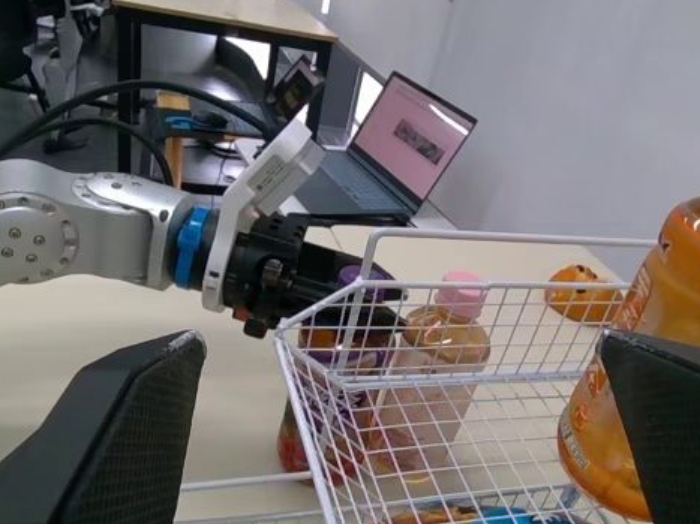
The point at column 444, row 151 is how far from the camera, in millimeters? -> 1186
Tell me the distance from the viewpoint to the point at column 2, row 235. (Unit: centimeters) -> 31.3
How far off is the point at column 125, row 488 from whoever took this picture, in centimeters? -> 6.7
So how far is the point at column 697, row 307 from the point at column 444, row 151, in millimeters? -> 1018
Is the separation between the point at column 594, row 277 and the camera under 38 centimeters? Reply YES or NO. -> NO
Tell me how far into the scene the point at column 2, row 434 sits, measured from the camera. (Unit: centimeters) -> 38.2
